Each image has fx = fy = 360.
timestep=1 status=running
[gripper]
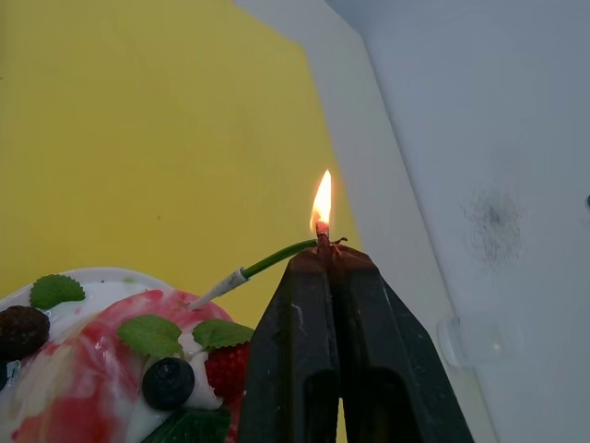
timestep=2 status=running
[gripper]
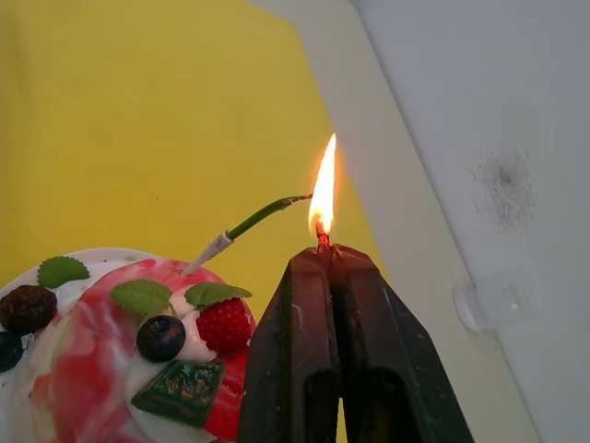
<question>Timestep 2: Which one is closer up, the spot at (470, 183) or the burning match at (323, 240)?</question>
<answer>the burning match at (323, 240)</answer>
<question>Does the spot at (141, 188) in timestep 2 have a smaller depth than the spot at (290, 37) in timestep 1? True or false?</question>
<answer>true</answer>
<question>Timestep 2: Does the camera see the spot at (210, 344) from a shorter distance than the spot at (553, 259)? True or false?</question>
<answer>true</answer>
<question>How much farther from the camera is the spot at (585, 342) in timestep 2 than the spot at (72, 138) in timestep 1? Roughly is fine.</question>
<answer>296 mm</answer>
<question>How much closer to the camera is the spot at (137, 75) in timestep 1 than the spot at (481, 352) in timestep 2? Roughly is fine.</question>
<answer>255 mm</answer>
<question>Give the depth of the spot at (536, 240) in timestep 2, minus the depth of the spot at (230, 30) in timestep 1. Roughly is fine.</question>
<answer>174 mm</answer>
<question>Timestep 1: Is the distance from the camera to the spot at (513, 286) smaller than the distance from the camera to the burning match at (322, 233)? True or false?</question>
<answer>false</answer>
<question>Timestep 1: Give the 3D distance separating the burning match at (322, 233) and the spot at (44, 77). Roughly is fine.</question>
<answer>186 mm</answer>
